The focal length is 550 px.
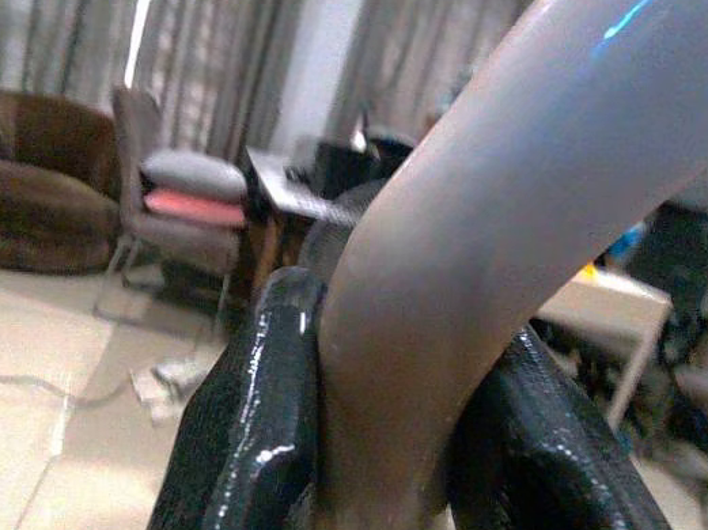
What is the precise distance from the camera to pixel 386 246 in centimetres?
6.3

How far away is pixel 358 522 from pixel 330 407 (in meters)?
0.018

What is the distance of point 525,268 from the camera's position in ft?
0.200

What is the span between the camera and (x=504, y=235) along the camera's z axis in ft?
0.195

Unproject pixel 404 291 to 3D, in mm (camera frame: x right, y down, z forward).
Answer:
(5, 3, 61)

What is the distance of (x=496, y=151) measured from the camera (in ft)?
0.194

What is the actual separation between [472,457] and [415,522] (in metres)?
0.016

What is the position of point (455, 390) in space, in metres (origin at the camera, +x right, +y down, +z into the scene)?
(0.012, 0.015, 0.066)

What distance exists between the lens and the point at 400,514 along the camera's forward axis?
7.5 cm

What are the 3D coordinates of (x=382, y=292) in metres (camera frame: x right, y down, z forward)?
(0.003, 0.003, 0.062)

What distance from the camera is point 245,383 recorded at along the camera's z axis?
2.33 inches

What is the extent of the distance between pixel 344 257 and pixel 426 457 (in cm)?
2.7

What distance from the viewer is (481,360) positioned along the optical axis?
0.212 ft

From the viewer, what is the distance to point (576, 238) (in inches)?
2.42

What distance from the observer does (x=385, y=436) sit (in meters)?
0.069

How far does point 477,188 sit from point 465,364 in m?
0.020

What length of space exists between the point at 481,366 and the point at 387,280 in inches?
0.60

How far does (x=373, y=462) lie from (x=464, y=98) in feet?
0.150
